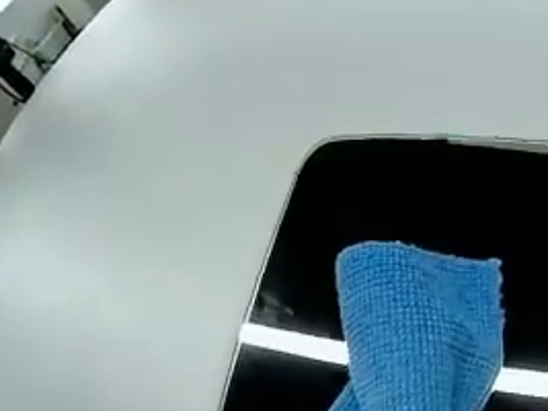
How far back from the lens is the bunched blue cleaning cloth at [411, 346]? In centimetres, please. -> 10.2 centimetres
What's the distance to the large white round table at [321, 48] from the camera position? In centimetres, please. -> 26.3 centimetres
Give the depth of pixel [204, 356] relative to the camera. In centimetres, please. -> 17.8 centimetres
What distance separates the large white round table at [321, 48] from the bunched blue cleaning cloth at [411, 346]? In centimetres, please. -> 21.1 centimetres
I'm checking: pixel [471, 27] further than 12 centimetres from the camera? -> yes
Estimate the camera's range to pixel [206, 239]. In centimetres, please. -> 21.5 centimetres
